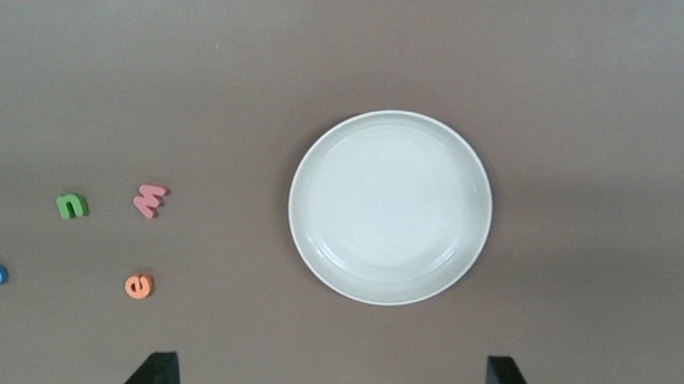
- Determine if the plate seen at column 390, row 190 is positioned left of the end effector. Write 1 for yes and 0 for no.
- 0
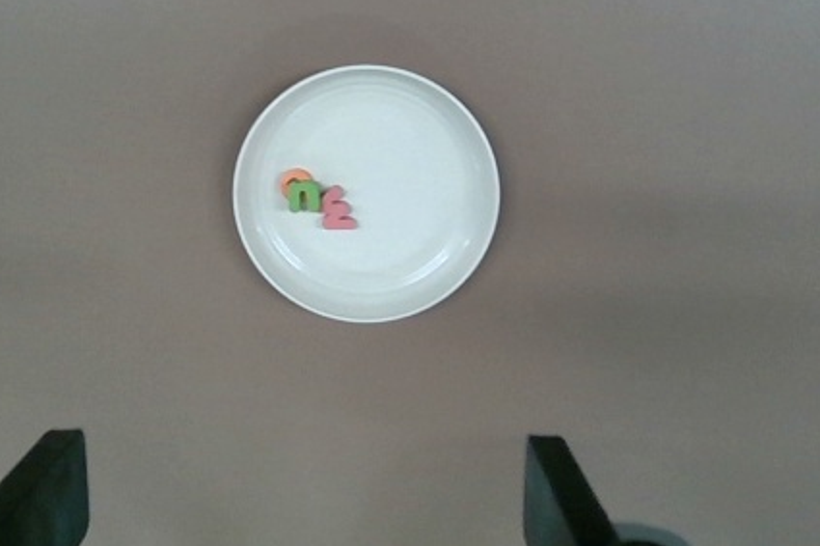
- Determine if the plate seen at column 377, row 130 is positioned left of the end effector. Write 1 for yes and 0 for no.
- 0
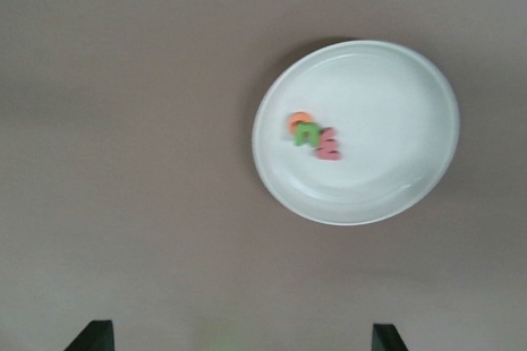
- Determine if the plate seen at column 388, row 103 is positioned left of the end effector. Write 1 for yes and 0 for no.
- 0
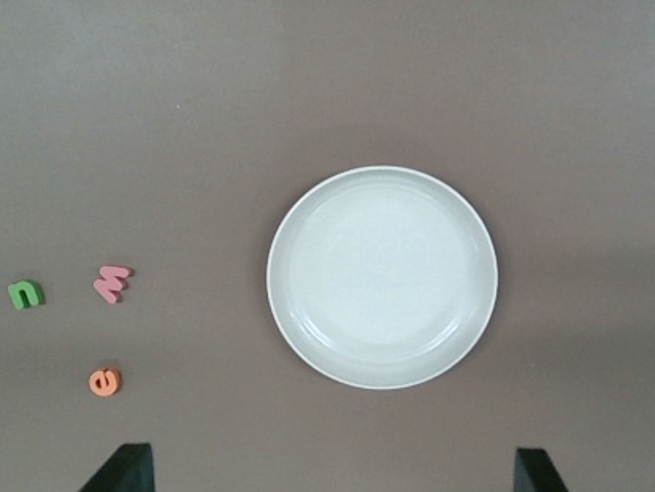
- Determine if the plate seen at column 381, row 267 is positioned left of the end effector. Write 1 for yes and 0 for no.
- 0
